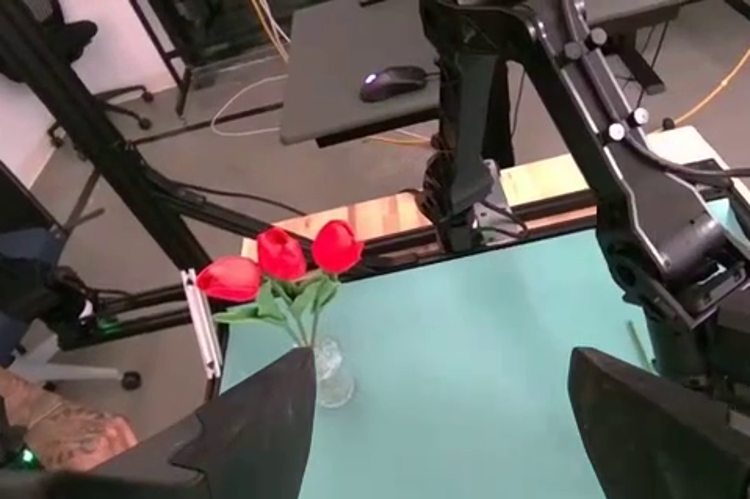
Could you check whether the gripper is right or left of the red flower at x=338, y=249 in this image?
right
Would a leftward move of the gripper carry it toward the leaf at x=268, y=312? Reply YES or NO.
YES
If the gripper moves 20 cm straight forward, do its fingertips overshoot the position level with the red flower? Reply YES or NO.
NO
